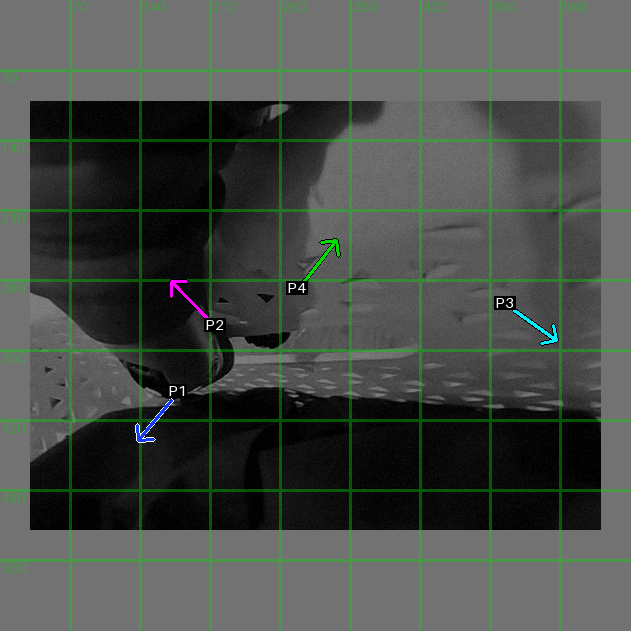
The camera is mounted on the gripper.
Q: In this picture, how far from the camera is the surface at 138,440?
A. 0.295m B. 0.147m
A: B
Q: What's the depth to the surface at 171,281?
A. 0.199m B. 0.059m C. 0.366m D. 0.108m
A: B
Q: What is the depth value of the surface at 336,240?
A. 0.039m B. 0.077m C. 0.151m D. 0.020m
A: B
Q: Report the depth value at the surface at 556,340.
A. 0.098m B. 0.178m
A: A
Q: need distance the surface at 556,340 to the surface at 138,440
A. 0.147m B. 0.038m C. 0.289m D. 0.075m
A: A
